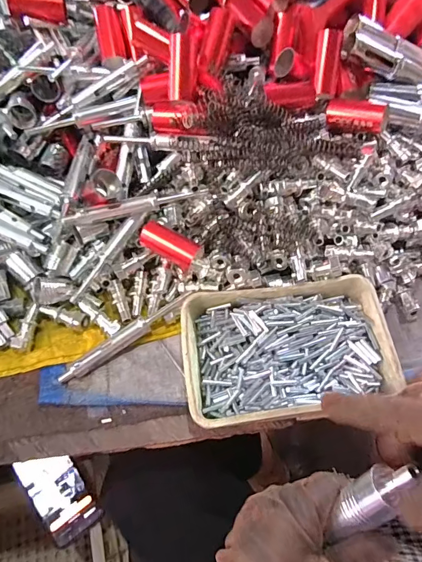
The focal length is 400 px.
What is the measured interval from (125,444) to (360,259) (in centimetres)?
31.4

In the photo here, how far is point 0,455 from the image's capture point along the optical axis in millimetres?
381

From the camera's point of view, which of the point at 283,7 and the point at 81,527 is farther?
the point at 81,527

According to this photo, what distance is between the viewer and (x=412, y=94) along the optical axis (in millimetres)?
450

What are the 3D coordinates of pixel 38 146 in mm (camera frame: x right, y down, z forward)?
(-207, -161, 519)

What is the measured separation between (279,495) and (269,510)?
0.012m

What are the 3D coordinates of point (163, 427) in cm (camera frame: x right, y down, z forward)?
(-4.5, 14.6, 38.4)

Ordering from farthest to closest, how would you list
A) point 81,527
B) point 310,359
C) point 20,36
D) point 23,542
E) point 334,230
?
point 23,542
point 81,527
point 20,36
point 334,230
point 310,359

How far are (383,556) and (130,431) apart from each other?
244 mm

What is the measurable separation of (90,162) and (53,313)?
195 millimetres

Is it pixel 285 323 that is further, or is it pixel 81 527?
pixel 81 527

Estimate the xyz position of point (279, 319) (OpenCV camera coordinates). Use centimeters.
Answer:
(7.2, 4.2, 40.0)

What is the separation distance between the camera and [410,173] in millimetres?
428

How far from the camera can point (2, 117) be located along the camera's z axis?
1.615 feet

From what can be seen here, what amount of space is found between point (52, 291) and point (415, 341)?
0.395 m

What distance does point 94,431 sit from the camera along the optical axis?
38.6 cm

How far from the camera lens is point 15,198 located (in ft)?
1.517

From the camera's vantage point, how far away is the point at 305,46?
473mm

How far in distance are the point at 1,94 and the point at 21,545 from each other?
34.38 inches

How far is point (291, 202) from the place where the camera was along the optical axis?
0.441 m

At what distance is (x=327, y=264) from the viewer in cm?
40.6

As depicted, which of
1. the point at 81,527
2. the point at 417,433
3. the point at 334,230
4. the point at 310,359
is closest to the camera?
the point at 417,433

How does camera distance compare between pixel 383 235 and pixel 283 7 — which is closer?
pixel 383 235
